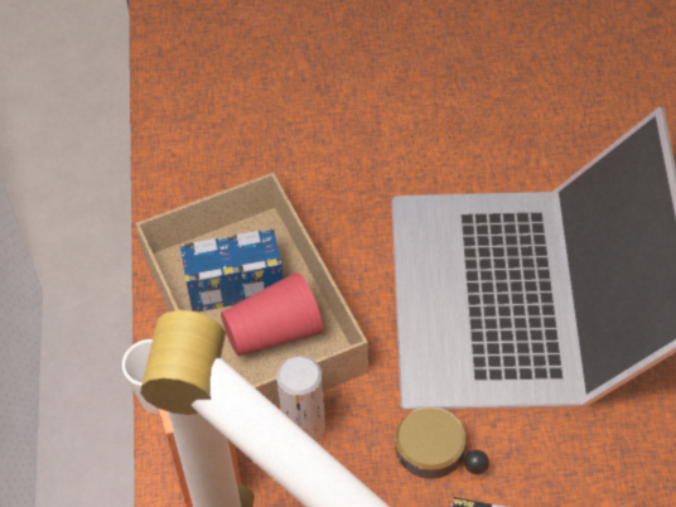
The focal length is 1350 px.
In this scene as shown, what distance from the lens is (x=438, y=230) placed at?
184.6 cm

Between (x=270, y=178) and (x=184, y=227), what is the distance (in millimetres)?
135

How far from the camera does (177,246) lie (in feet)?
6.078

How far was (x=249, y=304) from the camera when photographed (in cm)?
170.4

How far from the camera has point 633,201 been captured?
5.655 ft

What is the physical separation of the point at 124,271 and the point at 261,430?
70.15 inches

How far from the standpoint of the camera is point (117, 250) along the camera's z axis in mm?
2939

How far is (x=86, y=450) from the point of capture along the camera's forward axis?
2.656 metres

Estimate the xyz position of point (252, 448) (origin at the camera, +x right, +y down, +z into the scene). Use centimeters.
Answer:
(-7.4, 17.0, 117.5)

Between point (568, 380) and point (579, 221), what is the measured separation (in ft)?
0.751

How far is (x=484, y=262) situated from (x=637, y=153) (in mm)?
245

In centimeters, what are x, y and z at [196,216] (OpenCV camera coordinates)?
(-19.3, -5.1, 182.5)

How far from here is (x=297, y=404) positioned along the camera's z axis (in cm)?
158.5

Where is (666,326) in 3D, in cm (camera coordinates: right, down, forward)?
(38.7, 8.5, 159.9)

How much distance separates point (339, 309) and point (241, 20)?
59.6 centimetres

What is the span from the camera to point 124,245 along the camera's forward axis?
2.947m

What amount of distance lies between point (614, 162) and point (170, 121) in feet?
2.135

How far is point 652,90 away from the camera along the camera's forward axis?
2000 mm
